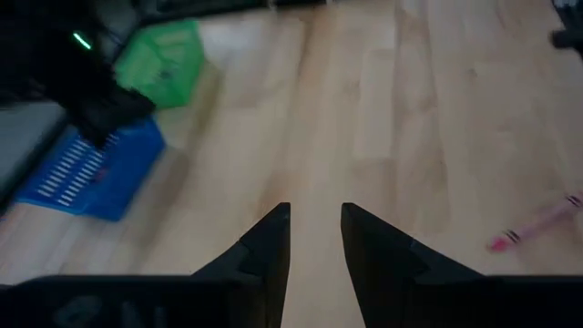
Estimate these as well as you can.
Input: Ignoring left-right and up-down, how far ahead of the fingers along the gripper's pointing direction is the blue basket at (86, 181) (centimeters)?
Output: about 27.5 cm
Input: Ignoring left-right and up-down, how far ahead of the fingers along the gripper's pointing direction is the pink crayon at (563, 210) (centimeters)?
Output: about 12.5 cm
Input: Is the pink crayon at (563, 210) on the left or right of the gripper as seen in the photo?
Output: right
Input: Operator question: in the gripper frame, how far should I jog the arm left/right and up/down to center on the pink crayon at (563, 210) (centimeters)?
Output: 21.9 cm to the right, 6.4 cm down
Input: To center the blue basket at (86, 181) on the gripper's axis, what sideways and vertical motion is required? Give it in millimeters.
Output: 298 mm to the left, 102 mm down
